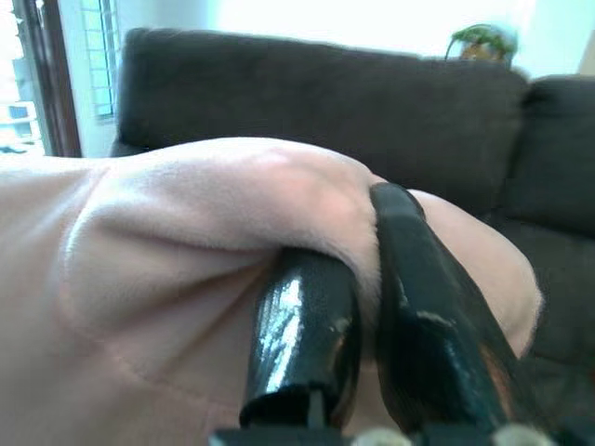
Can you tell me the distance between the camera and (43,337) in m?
0.08

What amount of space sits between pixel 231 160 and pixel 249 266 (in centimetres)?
2.1

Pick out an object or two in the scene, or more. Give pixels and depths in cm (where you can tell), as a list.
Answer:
- dark sofa (306, 93)
- pink pillow (150, 280): 7.4 cm

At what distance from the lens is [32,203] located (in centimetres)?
10.8

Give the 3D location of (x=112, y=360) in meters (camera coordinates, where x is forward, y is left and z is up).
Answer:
(0.080, 0.040, -0.032)

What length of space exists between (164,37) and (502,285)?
2.579ft

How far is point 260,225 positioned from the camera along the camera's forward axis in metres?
0.07

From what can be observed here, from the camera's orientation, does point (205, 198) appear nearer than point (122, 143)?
Yes

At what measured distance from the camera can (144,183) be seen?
81 millimetres

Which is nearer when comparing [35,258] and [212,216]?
[212,216]

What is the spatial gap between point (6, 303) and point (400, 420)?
0.297ft

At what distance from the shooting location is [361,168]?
0.294ft

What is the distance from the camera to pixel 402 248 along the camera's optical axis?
6.1 centimetres

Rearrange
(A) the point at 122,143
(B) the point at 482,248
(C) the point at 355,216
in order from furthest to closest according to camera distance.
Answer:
1. (A) the point at 122,143
2. (B) the point at 482,248
3. (C) the point at 355,216

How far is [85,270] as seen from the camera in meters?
0.08

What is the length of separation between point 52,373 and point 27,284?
0.073 ft

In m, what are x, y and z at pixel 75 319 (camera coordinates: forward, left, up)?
(0.081, 0.048, -0.023)

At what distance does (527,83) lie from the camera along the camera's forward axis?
0.56 metres
